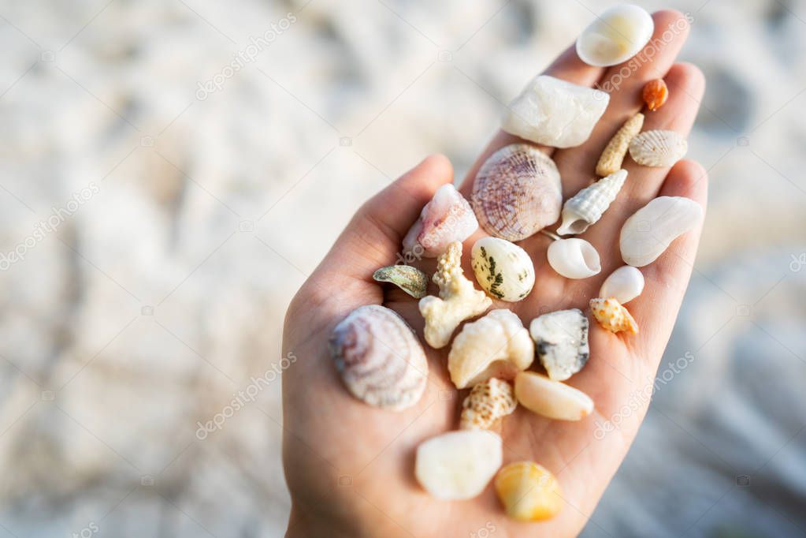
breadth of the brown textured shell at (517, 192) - 1 inch
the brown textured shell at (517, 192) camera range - 10 inches
